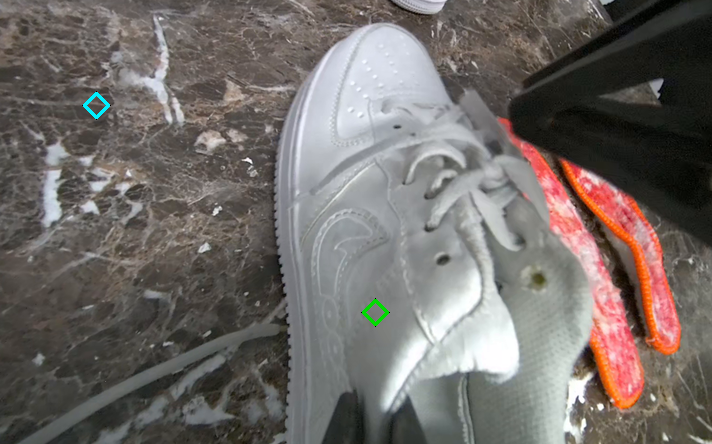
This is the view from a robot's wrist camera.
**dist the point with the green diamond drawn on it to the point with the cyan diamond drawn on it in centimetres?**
18 centimetres

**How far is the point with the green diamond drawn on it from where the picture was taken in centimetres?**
9 centimetres

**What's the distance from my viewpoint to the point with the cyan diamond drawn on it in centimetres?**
17 centimetres

